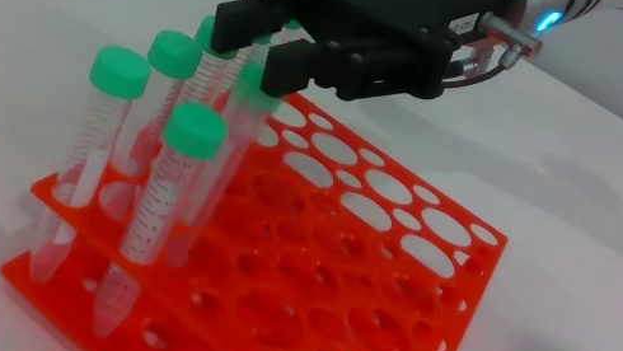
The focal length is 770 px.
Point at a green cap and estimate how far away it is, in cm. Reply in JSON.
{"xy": [120, 70], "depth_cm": 28.1}
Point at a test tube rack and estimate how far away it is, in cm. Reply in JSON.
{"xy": [332, 261], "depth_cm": 35.5}
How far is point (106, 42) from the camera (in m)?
0.543
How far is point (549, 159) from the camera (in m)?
0.707
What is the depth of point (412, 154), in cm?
59.8
